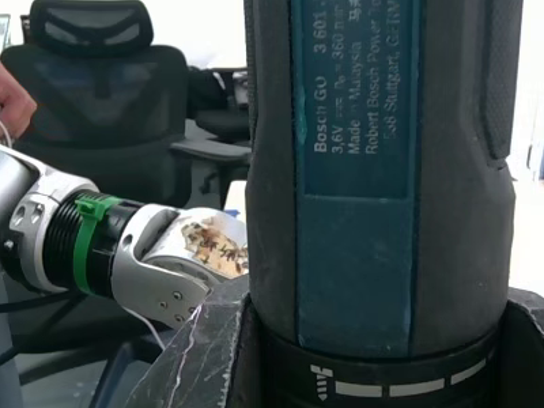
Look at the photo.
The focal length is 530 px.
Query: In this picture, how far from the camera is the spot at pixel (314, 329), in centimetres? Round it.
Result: 7 centimetres
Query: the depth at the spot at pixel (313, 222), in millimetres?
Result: 66 millimetres
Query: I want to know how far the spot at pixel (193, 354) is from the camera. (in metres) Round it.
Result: 0.07 metres
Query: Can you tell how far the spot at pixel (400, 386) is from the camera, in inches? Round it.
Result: 3 inches
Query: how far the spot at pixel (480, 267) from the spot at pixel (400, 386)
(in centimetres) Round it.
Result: 2 centimetres
